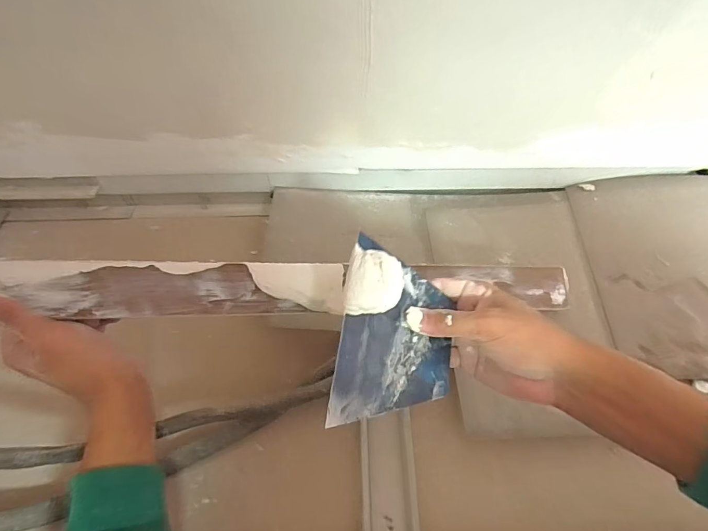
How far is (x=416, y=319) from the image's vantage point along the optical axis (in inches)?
13.08

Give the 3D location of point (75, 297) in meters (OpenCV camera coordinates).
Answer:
(-0.235, 0.026, 0.351)

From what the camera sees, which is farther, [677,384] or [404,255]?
[404,255]

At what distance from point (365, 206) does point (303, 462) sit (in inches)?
12.75

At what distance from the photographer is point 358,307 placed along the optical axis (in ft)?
1.032

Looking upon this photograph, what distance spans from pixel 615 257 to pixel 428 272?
0.257 m

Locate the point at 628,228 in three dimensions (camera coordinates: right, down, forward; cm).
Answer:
(34.8, -4.8, 53.1)

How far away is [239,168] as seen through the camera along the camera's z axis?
0.561m

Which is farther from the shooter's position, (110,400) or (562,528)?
(562,528)

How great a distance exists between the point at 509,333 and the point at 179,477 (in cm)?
33.1

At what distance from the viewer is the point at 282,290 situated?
39.1cm

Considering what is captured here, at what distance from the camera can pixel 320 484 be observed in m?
0.420

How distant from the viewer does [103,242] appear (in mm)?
585

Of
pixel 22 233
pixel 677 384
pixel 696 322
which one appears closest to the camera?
pixel 677 384

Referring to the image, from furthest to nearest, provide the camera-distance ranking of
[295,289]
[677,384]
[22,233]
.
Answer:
[22,233]
[295,289]
[677,384]

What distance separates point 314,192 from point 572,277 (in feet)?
1.147

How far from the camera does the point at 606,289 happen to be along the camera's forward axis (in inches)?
19.58

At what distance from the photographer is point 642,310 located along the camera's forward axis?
0.474m

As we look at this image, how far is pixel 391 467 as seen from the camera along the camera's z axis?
0.420m

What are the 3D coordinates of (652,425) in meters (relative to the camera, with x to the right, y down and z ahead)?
(0.210, 0.112, 0.299)

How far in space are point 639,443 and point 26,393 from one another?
1.959ft

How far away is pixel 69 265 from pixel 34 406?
230 millimetres
